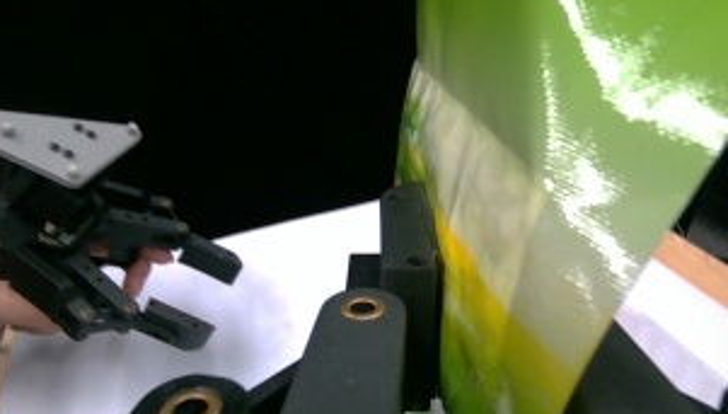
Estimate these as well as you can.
From the viewpoint of this photo, the point at x=388, y=347 is 6.6 cm away.
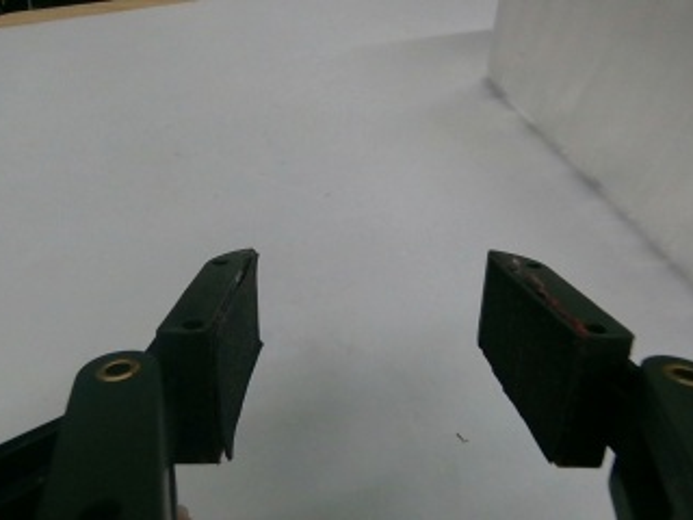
From the viewpoint of this photo, the point at x=33, y=176 is 21.9 cm away.
